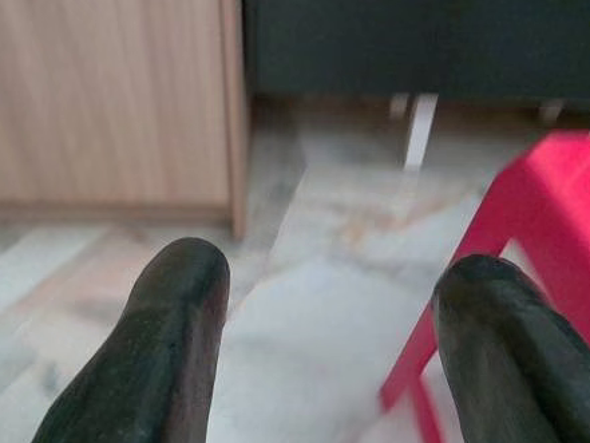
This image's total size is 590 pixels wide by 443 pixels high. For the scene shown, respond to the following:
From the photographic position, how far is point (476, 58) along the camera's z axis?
3.156 ft

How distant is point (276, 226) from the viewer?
106.0 centimetres

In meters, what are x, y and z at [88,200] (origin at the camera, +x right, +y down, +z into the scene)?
(-0.359, -0.036, 0.942)

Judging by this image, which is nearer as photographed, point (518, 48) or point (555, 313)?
point (555, 313)

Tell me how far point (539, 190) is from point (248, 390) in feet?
1.68

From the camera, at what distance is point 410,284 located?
37.34 inches

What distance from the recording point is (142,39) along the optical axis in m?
0.77

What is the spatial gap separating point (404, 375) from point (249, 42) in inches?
23.79

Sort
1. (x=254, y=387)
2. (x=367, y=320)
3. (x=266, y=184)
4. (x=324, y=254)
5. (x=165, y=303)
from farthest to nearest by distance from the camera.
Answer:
(x=266, y=184), (x=324, y=254), (x=367, y=320), (x=254, y=387), (x=165, y=303)

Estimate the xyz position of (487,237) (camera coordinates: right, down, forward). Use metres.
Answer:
(0.176, 0.015, 0.497)

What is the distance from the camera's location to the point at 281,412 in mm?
746

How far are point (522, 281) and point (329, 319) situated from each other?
2.644ft

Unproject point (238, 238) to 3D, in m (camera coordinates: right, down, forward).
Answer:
(-0.106, 0.034, 1.013)

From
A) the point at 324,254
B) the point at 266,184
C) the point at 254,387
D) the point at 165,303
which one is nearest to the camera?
the point at 165,303

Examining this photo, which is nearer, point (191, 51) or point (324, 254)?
point (191, 51)

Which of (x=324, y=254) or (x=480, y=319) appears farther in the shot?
(x=324, y=254)

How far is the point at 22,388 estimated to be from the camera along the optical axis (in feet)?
2.50

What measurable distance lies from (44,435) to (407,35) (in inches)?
37.97

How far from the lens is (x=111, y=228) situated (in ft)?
3.35

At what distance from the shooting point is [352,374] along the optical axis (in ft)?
2.62

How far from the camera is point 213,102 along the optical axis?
2.719ft

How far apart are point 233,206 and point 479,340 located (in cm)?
88.3
